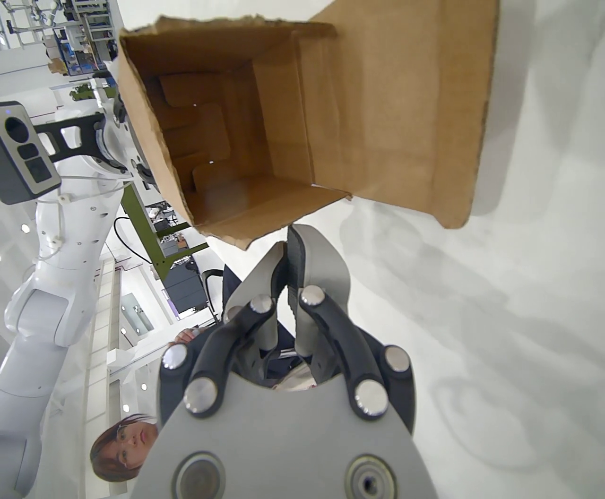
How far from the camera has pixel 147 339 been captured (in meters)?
4.949

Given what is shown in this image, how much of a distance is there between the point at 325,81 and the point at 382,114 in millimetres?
35

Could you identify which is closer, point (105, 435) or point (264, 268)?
point (264, 268)

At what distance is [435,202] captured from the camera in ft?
0.285

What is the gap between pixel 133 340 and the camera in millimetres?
4995

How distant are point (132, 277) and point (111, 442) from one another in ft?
17.224

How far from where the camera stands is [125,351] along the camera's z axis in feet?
14.749

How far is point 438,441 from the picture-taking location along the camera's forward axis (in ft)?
0.474

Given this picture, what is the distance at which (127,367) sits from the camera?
14.331ft

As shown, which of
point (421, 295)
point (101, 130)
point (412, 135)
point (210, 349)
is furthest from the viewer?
point (101, 130)

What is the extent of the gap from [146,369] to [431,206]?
21.101 ft

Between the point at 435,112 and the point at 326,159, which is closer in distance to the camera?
the point at 435,112

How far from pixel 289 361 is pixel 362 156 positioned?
0.751 meters

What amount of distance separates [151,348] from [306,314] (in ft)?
20.150

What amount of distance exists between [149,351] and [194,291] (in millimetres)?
1918

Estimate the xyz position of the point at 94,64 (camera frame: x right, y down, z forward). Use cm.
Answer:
(-354.7, -299.7, 356.9)

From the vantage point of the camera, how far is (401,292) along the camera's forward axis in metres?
0.121

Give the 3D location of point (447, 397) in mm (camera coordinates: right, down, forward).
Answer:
(90, 96, 122)

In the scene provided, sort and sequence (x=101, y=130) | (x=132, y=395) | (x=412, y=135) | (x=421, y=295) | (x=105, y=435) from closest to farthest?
1. (x=412, y=135)
2. (x=421, y=295)
3. (x=101, y=130)
4. (x=105, y=435)
5. (x=132, y=395)

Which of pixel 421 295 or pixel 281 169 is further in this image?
pixel 281 169

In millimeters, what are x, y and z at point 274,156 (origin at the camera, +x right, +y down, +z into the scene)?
(-16, -59, 164)

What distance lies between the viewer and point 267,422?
0.163 feet

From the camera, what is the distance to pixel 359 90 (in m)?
0.094
